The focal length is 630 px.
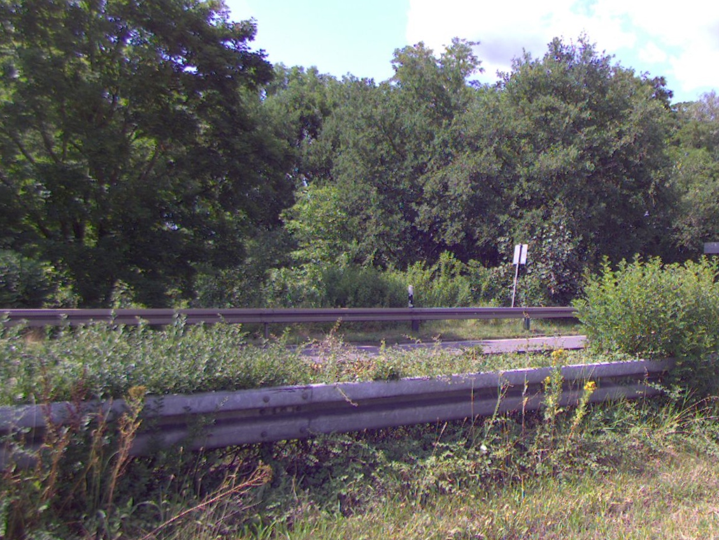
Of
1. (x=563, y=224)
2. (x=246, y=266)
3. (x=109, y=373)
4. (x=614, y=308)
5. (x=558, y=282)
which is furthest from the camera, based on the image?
(x=246, y=266)

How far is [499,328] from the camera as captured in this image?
17.5 meters

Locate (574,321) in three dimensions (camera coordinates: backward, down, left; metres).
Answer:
(-5.55, 0.45, -1.98)

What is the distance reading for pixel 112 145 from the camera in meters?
14.6

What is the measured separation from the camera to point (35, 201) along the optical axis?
15.2m

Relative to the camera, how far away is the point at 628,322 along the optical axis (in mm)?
4968

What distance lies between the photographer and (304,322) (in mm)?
16431

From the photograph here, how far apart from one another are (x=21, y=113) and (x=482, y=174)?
14.9 m

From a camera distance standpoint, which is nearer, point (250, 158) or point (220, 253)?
point (250, 158)

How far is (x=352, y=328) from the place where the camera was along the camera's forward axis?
16017mm

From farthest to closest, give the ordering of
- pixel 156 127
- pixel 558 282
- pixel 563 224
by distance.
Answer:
pixel 563 224 > pixel 558 282 > pixel 156 127

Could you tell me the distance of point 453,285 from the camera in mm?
19199

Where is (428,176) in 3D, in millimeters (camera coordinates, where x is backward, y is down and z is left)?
(-25099, -3574, -2802)

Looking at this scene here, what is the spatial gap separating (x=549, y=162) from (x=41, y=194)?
14.7 metres

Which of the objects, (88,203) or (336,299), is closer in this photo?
(88,203)

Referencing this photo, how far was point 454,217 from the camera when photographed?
79.8 ft

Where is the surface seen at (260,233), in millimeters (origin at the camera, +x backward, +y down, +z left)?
(-36591, -1995, 5426)

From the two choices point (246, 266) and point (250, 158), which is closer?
point (250, 158)

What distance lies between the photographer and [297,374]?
3.95 m

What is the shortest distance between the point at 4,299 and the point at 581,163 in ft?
57.1

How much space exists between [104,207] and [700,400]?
47.0 feet

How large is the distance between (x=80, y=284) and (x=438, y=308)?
8736 mm

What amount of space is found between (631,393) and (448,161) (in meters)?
19.4
